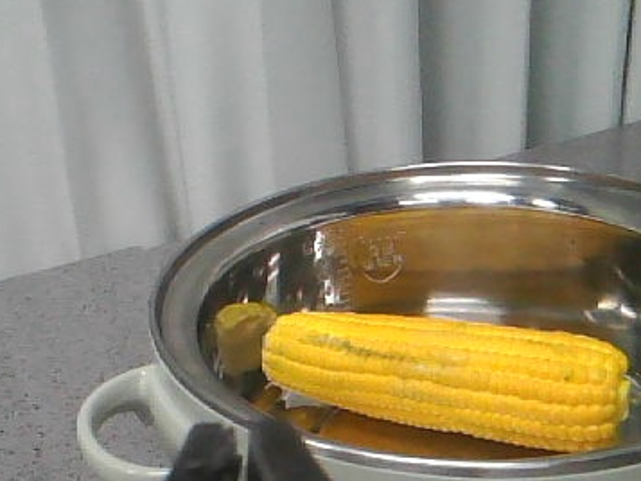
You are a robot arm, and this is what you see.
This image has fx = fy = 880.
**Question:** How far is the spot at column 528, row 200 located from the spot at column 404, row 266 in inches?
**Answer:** 2.7 inches.

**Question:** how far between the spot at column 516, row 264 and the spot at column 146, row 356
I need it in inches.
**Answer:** 9.9 inches.

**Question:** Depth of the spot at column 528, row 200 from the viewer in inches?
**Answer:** 17.2 inches.

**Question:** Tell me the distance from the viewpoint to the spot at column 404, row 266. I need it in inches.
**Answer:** 18.0 inches.

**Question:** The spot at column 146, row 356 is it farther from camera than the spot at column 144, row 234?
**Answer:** No.

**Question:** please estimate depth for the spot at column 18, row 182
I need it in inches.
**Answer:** 26.2 inches.

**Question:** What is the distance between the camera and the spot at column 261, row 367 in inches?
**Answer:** 16.4 inches.

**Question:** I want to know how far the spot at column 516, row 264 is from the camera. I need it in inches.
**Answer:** 17.6 inches.

